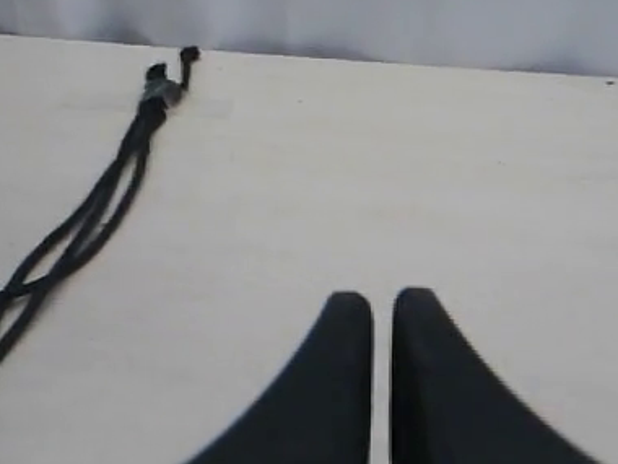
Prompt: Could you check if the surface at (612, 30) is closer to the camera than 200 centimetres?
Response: yes

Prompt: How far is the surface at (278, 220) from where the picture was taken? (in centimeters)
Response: 53.6 centimetres

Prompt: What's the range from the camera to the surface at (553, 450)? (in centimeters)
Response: 7.5 centimetres

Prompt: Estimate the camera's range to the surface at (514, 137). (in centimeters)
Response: 62.4 centimetres

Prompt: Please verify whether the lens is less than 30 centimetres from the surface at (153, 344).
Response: no

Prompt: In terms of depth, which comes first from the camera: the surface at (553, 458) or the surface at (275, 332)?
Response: the surface at (553, 458)

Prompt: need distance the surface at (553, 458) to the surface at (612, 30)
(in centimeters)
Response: 69.2 centimetres

